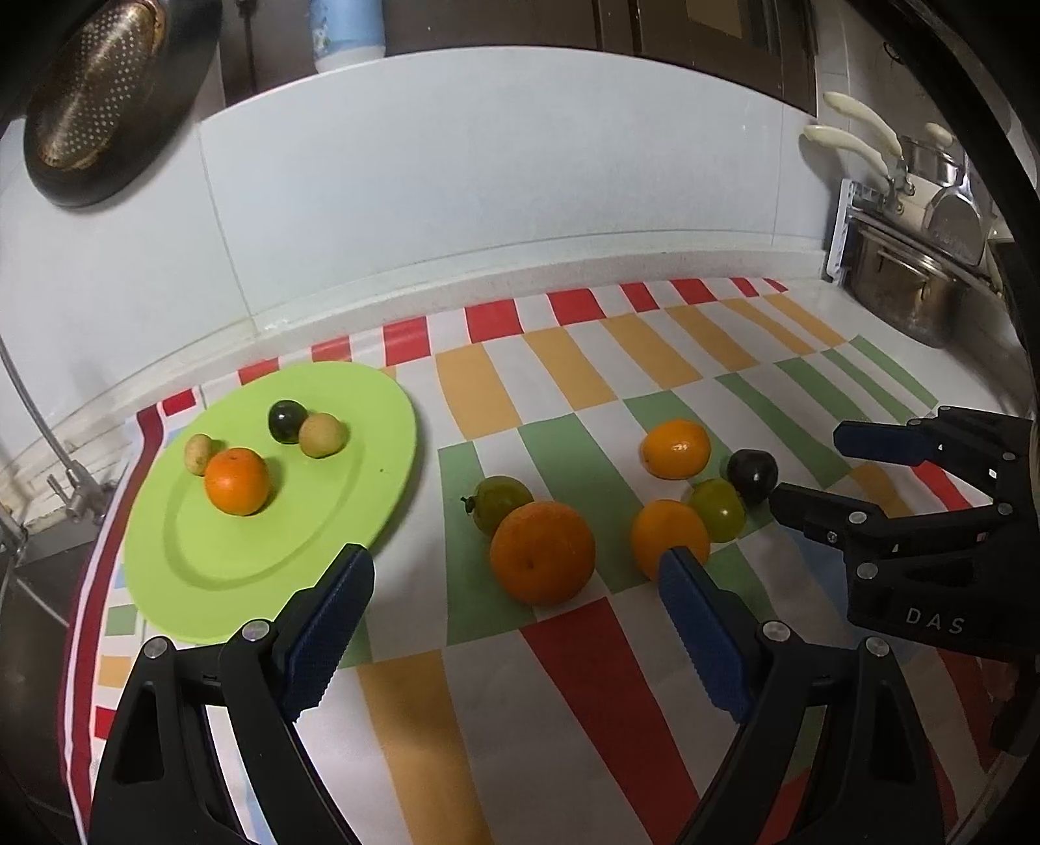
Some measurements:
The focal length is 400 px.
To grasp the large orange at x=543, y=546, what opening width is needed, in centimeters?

About 3.9cm.

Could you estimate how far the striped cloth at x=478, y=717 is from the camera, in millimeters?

About 120mm.

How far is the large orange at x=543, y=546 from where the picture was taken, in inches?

About 5.4in.

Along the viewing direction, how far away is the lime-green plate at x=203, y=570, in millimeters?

About 163mm.

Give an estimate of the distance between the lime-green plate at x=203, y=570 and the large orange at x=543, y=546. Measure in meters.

About 0.187m.

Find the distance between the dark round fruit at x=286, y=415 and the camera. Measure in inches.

About 8.7in.

